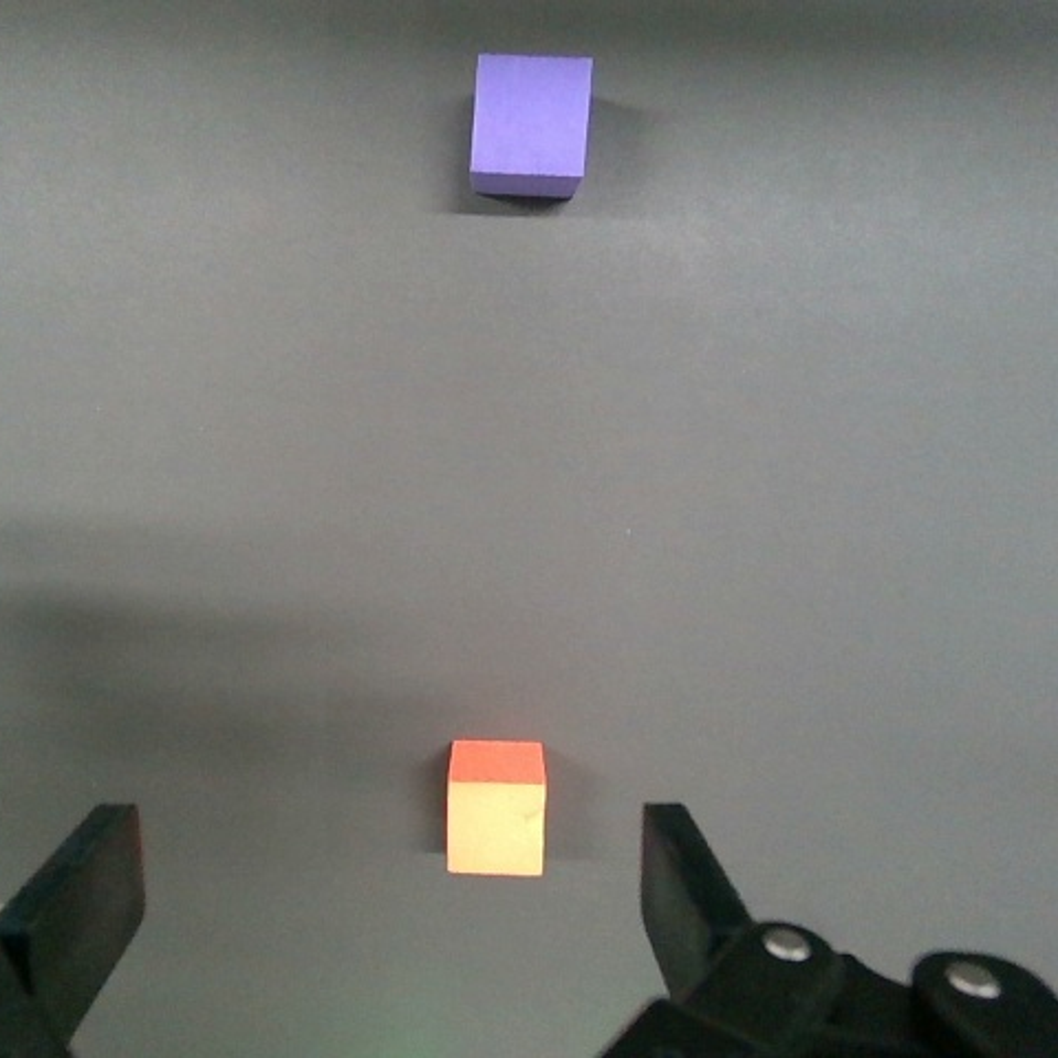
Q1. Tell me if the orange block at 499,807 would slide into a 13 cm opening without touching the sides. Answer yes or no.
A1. yes

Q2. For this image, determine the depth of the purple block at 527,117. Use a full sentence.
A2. From the viewpoint of this photo, the purple block at 527,117 is 45.2 cm away.

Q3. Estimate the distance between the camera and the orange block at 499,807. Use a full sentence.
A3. From the viewpoint of this photo, the orange block at 499,807 is 52.4 cm away.

